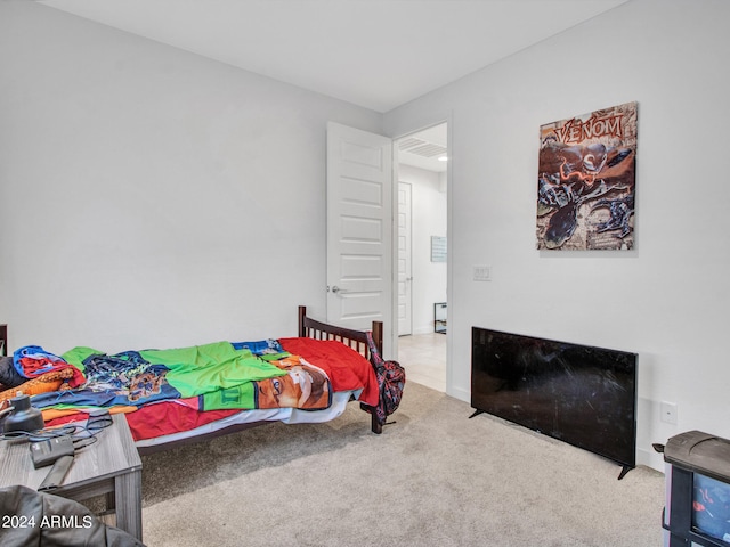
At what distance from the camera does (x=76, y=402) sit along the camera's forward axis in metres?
1.76

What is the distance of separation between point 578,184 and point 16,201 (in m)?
3.38

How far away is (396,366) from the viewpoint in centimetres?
273

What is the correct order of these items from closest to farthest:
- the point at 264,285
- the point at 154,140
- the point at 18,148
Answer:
the point at 18,148
the point at 154,140
the point at 264,285

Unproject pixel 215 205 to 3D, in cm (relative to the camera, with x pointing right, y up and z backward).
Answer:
(-115, 52, -312)

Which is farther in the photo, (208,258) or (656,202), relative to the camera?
(208,258)

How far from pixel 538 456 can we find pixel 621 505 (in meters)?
0.51

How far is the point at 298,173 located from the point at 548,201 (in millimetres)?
2031

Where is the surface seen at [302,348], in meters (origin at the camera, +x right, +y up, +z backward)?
(-0.44, -0.53, -2.89)

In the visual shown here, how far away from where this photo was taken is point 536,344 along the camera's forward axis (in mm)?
2629

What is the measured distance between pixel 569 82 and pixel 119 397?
314 cm

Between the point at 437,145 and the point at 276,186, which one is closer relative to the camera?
the point at 276,186

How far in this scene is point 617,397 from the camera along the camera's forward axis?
223cm

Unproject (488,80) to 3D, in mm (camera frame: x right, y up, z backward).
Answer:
(943, 1473, -3096)

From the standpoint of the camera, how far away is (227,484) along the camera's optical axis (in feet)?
6.72

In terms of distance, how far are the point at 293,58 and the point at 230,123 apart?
2.25 feet

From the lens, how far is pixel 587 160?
2496 millimetres

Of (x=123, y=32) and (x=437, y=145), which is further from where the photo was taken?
(x=437, y=145)

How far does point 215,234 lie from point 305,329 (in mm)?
1076

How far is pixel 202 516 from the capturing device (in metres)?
1.79

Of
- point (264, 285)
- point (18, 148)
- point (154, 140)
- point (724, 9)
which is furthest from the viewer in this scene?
point (264, 285)

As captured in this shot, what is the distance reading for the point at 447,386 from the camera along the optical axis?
3.46m

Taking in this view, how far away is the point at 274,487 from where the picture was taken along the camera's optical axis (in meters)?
2.03
